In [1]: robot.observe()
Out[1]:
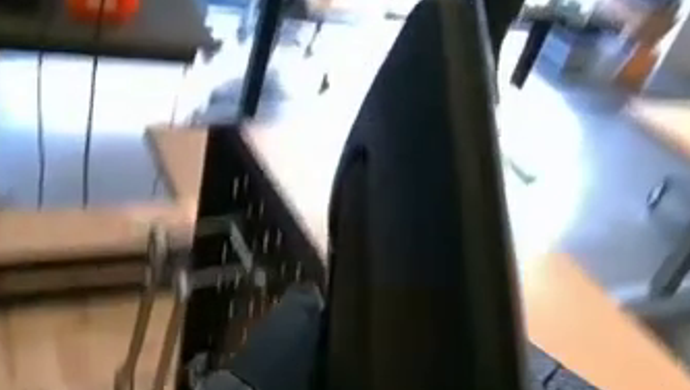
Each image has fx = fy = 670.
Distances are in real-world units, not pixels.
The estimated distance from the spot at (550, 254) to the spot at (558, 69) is 3360 millimetres.
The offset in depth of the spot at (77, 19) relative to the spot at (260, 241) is 631 millimetres.
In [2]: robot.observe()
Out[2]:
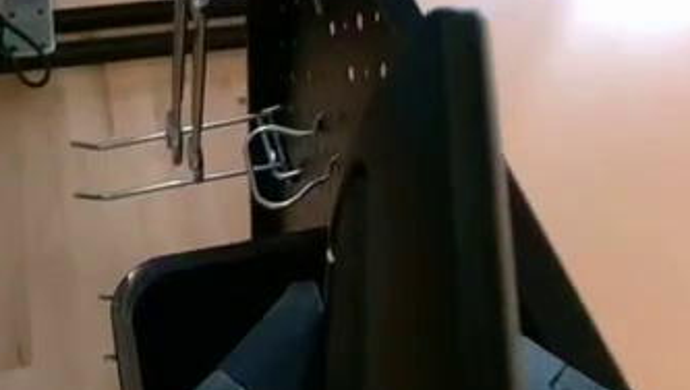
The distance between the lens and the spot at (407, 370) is 62 millimetres.
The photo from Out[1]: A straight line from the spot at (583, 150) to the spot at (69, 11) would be 2979 millimetres long.
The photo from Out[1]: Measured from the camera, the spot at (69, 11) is 989 millimetres away.
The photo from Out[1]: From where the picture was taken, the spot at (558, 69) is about 4280 millimetres away.
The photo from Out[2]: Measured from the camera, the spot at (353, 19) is 219 millimetres away.
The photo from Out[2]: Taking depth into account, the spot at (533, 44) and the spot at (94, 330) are 613 millimetres apart.
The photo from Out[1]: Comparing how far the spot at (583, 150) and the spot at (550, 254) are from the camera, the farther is the spot at (583, 150).
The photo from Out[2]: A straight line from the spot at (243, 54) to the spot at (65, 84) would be 198 millimetres long.
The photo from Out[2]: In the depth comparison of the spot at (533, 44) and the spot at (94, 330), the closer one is the spot at (94, 330).
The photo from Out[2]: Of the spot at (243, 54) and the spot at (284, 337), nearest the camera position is the spot at (284, 337).
